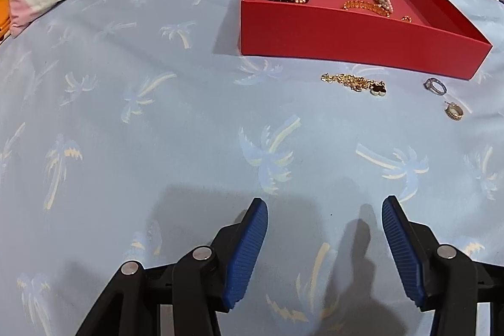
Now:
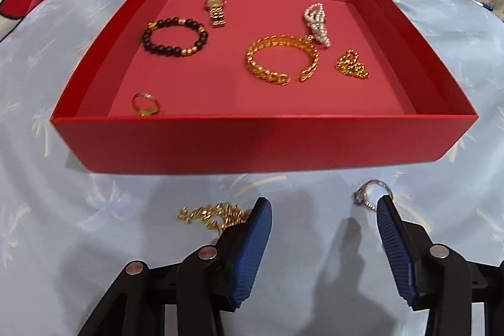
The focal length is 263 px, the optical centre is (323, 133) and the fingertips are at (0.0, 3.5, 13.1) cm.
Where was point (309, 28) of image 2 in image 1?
[376, 0]
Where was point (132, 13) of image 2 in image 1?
out of view
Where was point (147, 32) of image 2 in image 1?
out of view
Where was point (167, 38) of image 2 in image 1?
out of view
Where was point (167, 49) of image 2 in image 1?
out of view
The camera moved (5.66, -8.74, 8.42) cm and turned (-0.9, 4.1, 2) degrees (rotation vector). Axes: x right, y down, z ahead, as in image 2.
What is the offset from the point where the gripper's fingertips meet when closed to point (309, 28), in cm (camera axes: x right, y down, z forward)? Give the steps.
In image 1: (376, 0)
Lens distortion: too large to triangulate
Depth ≈ 24.7 cm
Right of the camera ≈ -1.3 cm
Down from the camera ≈ -10.4 cm
Offset = (right, down, depth) - fingertips = (-1.3, -10.4, 24.7) - (0.0, 3.5, 13.1) = (-1.3, -13.9, 11.6) cm
Is that point where the fingertips would close? no
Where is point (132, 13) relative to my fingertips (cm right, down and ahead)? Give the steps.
In image 1: out of view, so can't triangulate
Depth ≈ 15.8 cm
Right of the camera ≈ -15.8 cm
Down from the camera ≈ -9.9 cm
Offset = (right, down, depth) - fingertips = (-15.8, -9.9, 15.8) - (0.0, 3.5, 13.1) = (-15.8, -13.4, 2.7) cm
Is that point where the fingertips would close? no
